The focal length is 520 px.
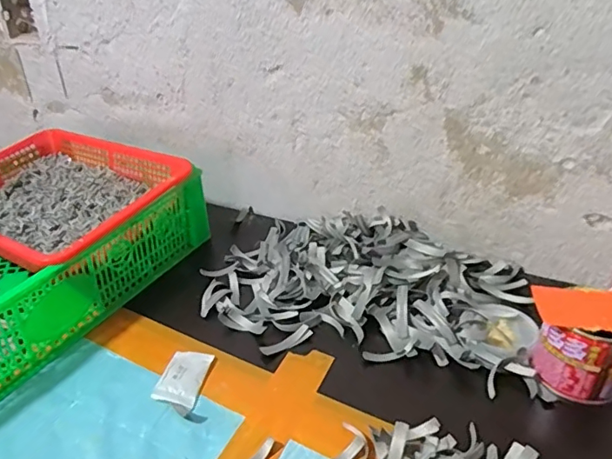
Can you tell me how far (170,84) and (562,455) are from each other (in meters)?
0.604

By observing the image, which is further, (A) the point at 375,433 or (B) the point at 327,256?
(B) the point at 327,256

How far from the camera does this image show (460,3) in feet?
1.695

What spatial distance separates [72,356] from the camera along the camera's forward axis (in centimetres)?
49.2

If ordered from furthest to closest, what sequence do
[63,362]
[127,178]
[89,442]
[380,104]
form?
[127,178]
[380,104]
[63,362]
[89,442]

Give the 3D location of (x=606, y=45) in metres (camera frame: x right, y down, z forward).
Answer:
(0.243, -0.152, 0.493)

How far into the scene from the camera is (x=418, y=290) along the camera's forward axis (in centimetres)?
54.9

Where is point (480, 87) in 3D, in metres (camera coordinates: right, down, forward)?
(0.162, -0.137, 0.547)

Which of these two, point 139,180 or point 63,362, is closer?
point 63,362

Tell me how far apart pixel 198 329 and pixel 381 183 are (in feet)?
0.896

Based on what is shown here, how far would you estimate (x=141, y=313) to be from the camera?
0.558m

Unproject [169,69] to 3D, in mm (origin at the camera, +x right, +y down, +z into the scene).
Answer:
(-186, -216, 684)

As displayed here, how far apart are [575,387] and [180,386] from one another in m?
0.326

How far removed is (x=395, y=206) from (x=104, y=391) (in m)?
0.390

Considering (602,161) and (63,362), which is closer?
(63,362)

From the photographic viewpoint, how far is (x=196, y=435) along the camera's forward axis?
42.2 cm

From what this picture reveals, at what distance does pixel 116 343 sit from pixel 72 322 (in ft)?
0.174

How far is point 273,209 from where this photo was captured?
0.727 m

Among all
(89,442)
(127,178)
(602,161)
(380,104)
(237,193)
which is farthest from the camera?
(237,193)

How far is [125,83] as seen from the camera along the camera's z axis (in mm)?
725

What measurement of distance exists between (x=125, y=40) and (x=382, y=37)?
356 millimetres

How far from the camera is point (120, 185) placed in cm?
65.0

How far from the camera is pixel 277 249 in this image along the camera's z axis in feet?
2.032
